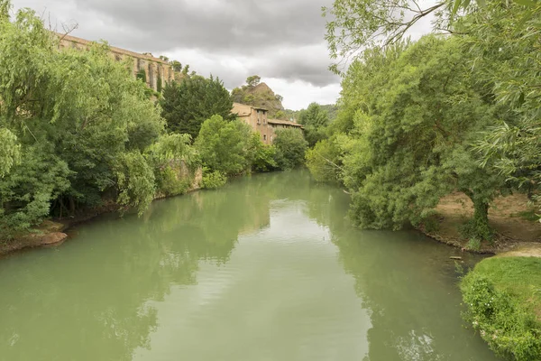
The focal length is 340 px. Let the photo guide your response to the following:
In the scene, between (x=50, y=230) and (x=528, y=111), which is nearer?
(x=528, y=111)

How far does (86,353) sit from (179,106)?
128 feet

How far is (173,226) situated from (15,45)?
1078 cm

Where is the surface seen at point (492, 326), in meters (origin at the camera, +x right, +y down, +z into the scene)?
(4.34, 2.84, 6.59)

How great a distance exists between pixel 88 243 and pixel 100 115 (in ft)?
21.0

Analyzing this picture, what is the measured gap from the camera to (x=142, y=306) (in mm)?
9773

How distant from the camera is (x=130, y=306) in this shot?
980 centimetres

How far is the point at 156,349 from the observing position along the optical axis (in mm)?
7688

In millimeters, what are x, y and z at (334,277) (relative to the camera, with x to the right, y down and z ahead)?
(2203, 3359, 11688)

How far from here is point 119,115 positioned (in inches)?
653

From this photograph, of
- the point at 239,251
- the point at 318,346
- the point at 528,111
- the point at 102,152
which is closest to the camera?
the point at 528,111

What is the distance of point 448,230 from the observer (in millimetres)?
14672

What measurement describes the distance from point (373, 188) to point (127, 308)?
33.8 ft

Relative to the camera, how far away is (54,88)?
1345 cm

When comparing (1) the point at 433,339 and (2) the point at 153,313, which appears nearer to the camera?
(1) the point at 433,339

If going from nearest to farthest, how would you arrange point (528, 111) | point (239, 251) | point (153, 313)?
point (528, 111)
point (153, 313)
point (239, 251)

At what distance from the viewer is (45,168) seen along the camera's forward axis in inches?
548

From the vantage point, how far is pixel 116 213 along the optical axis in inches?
837

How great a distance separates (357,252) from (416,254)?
2.33 metres

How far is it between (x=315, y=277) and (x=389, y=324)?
335cm

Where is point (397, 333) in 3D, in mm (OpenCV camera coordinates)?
(3087, 3725, 8219)

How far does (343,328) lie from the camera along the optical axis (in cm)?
836
